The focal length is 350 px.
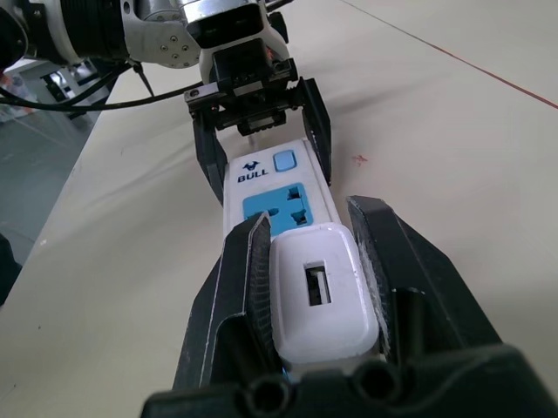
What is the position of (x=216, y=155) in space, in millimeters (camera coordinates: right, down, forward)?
(-35, -33, 210)

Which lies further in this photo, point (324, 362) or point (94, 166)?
point (94, 166)

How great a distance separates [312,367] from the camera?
0.07 m

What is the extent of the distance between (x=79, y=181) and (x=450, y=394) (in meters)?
0.35

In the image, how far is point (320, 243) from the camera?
0.10m

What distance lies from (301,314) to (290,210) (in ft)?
0.29

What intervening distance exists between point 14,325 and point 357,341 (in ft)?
0.73

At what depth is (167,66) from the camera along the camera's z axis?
279 millimetres

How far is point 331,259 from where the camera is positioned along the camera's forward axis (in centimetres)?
8.9

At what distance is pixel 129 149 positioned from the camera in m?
0.35

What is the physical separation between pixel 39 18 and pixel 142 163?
5.11 inches

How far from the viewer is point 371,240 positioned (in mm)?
74

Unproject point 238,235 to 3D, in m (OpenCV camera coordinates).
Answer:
(-0.009, 0.007, 0.089)

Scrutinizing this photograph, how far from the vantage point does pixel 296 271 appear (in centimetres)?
8.8

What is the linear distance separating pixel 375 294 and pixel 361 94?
245mm

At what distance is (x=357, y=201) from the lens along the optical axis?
0.10 metres

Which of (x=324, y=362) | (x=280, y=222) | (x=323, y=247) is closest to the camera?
(x=324, y=362)

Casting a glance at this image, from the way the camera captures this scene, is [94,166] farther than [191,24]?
Yes

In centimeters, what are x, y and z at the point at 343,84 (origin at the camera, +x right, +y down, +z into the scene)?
(6.1, -11.0, 30.5)

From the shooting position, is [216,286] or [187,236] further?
[187,236]

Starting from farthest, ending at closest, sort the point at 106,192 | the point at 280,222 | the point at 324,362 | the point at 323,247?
the point at 106,192
the point at 280,222
the point at 323,247
the point at 324,362

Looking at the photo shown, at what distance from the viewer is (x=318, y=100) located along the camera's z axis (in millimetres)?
214

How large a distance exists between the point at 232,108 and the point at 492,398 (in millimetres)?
211
